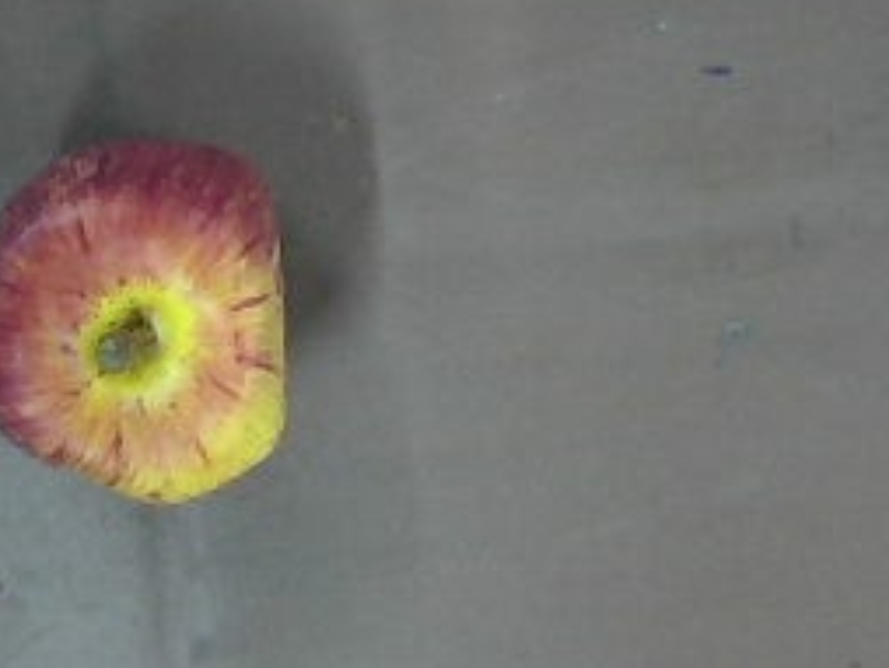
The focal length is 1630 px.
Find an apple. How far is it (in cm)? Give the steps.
Position in the image: (127, 278)
Opposite edges: (124, 141), (134, 494)
Apparent size = √((134 − 124)² + (494 − 141)²) = 353 px
Physical size ≈ 6.6 cm
Depth = focal length × physical size / apparent size = 1630 × 6.6 / 353 = 30.5 cm
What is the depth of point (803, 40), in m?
0.355
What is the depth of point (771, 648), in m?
0.369
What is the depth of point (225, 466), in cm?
30.1
